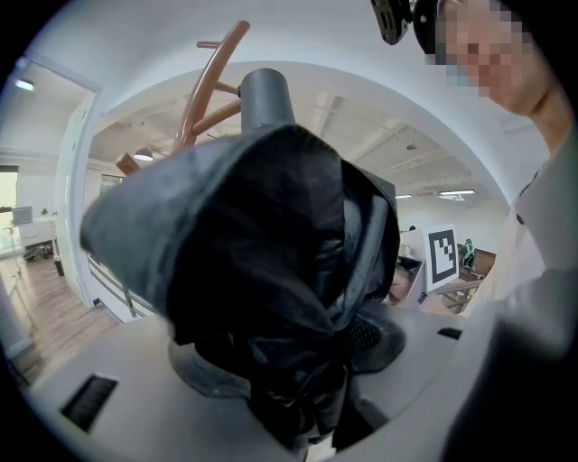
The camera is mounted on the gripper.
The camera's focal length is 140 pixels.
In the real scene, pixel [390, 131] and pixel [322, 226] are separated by 353.8 cm, point to point.
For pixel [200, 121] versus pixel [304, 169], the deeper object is pixel [200, 121].
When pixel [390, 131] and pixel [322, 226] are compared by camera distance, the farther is pixel [390, 131].
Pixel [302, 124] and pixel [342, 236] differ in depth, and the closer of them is pixel [342, 236].
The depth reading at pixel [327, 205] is 8.5 cm.
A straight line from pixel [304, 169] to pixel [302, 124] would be 402.1 cm long.
